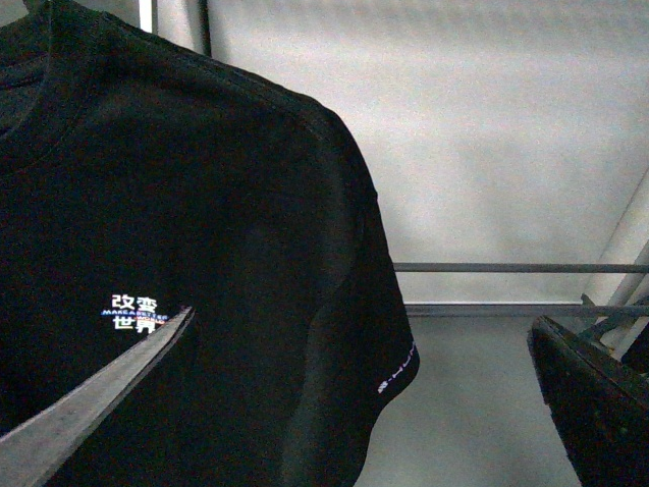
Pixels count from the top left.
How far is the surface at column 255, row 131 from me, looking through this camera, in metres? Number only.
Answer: 0.210
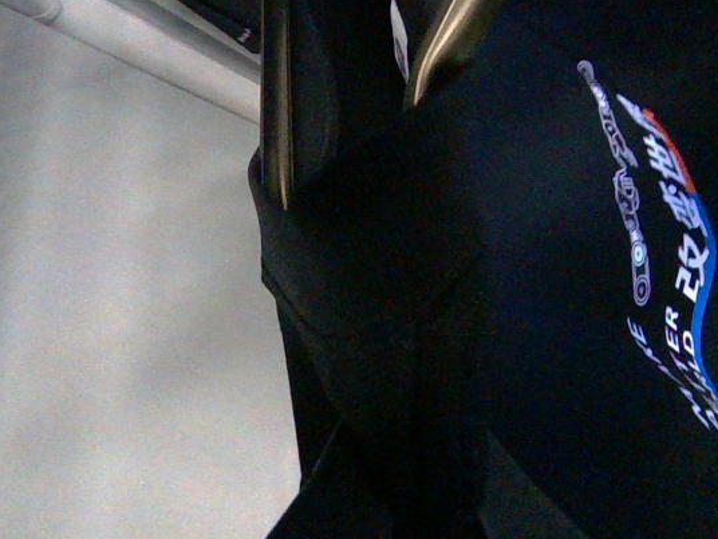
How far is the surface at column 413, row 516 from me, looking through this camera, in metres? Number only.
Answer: 0.068
